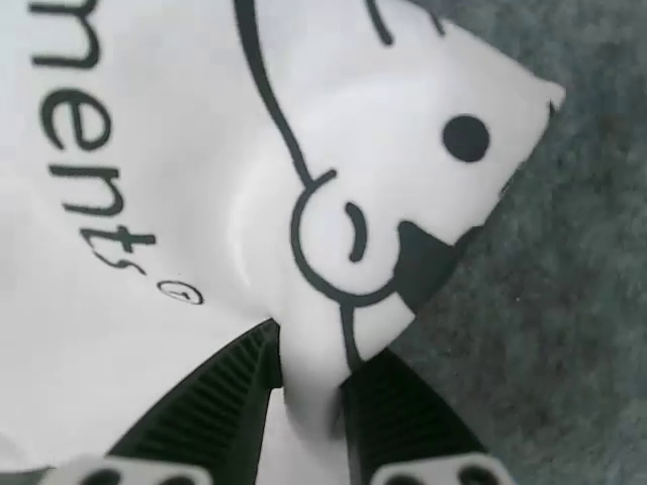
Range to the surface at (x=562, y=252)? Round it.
The surface at (x=562, y=252) sits about 15 centimetres away.
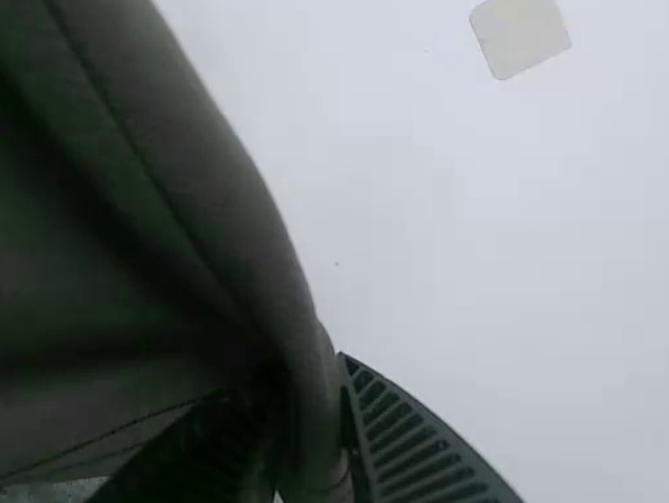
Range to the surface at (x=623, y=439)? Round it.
The surface at (x=623, y=439) sits about 57 centimetres away.
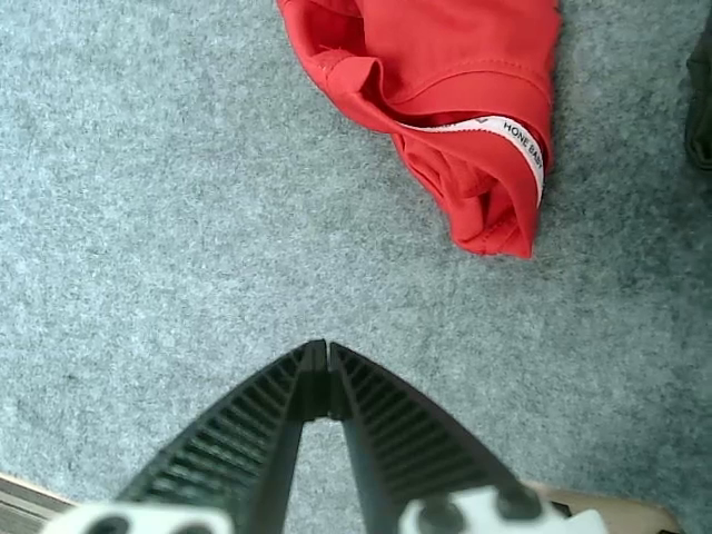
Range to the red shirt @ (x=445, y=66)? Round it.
The red shirt @ (x=445, y=66) sits about 21 centimetres away.
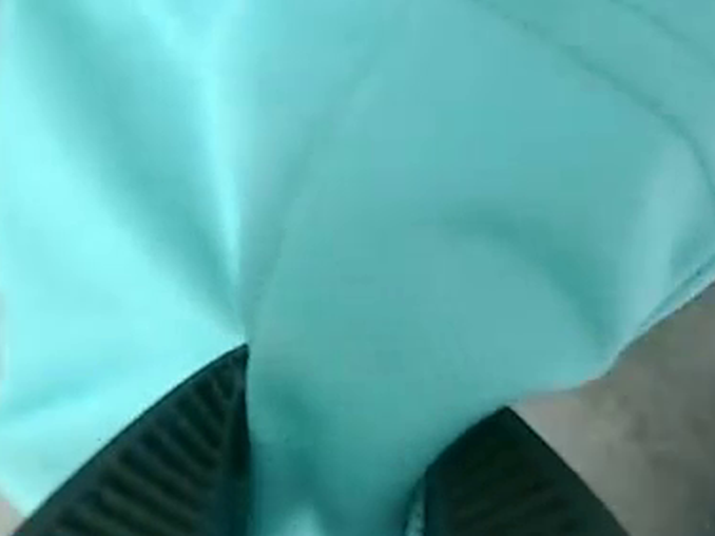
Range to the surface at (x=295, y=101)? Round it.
The surface at (x=295, y=101) sits about 14 centimetres away.
